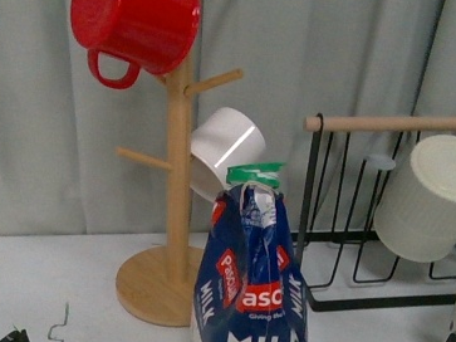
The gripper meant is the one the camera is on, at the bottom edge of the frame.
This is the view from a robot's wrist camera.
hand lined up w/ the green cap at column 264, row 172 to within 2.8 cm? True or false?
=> false
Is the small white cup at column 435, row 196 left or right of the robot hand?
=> right
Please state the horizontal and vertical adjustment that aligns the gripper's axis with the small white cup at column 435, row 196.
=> 19.6 cm right, 11.0 cm down
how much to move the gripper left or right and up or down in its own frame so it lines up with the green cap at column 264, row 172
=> 3.6 cm right, 4.2 cm down
